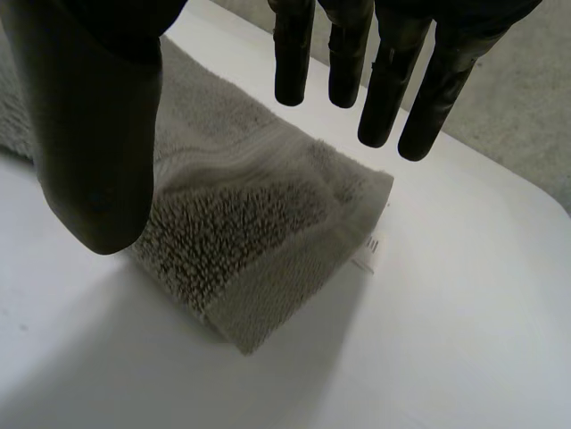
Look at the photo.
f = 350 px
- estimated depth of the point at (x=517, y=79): 51.9 cm.
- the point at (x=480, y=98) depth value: 54.7 cm.
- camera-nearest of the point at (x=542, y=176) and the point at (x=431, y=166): The point at (x=431, y=166).
